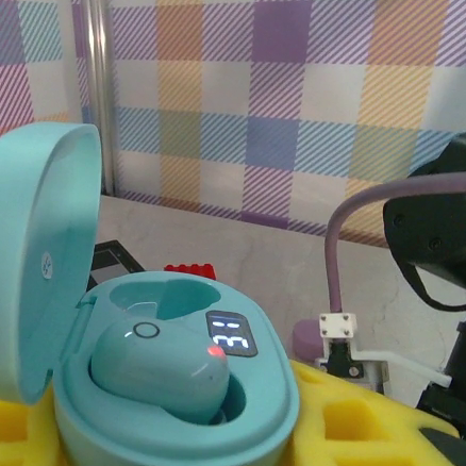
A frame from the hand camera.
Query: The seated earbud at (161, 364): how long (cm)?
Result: 2.1 cm.
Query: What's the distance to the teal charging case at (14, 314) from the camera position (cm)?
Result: 5.1 cm.
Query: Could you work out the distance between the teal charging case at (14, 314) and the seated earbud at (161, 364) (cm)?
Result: 2.2 cm.
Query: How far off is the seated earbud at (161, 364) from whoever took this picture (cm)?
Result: 6.0 cm.
